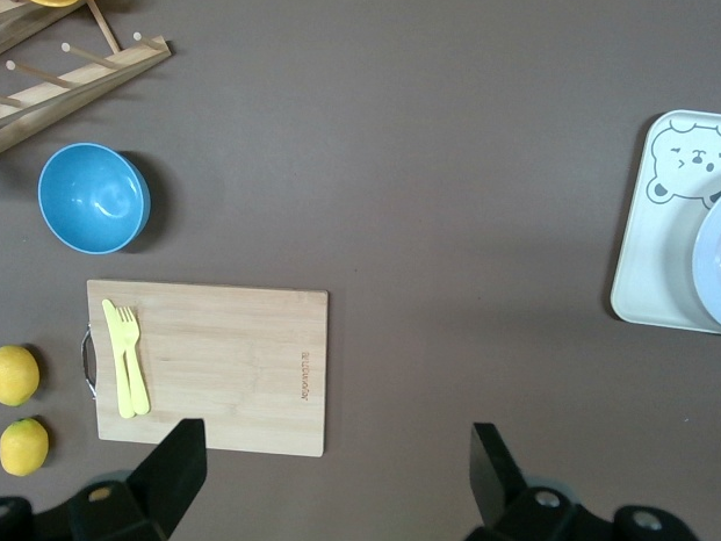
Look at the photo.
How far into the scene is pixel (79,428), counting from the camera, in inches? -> Around 26.1 inches.
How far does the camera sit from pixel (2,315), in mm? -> Somewhere near 641 millimetres.
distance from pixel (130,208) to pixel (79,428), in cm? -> Roughly 34.4 centimetres in a straight line.
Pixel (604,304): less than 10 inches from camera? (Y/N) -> N
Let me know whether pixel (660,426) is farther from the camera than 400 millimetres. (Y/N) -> Y
